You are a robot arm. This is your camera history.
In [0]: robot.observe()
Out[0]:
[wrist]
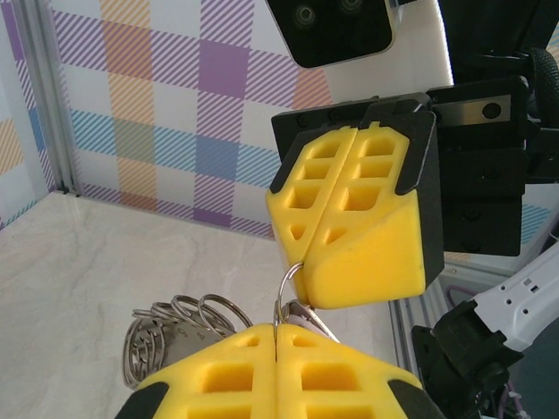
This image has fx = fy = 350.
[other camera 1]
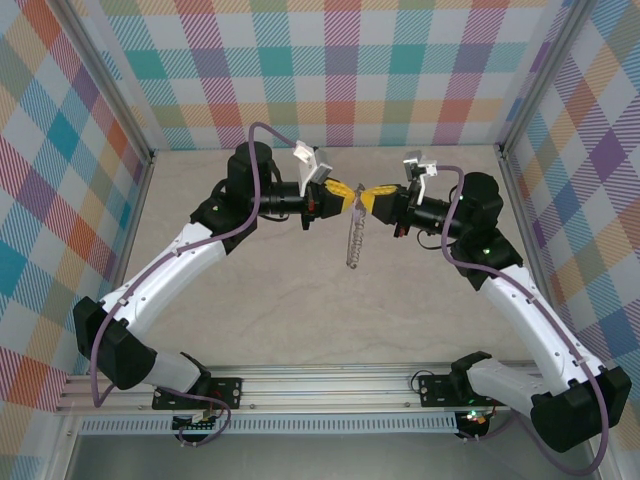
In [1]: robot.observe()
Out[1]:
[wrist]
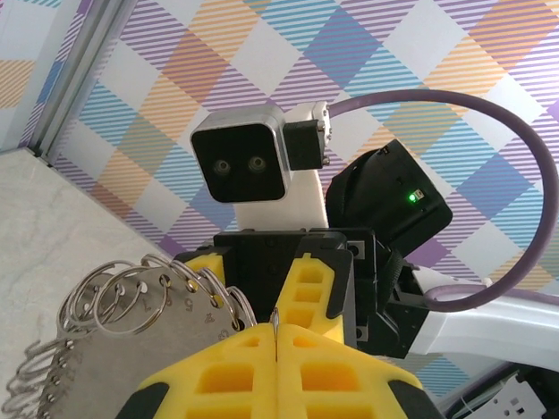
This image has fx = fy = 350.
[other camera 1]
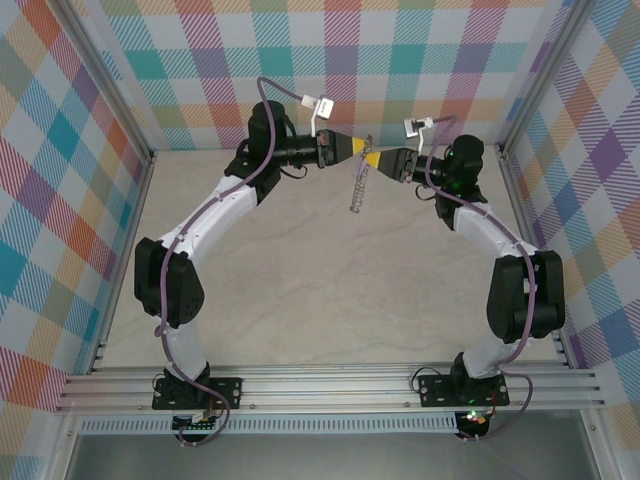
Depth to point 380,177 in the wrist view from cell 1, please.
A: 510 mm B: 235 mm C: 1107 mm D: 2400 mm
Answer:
B
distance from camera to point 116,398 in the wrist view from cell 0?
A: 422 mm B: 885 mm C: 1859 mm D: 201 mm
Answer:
A
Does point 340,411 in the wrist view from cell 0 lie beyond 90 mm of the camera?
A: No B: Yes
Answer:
A
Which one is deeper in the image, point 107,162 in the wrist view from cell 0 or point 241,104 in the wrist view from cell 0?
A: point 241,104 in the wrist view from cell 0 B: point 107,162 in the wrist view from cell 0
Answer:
B
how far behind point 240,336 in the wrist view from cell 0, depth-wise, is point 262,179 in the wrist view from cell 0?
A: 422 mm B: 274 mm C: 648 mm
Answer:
C
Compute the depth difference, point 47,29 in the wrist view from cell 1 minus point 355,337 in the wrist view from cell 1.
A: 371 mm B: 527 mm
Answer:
A
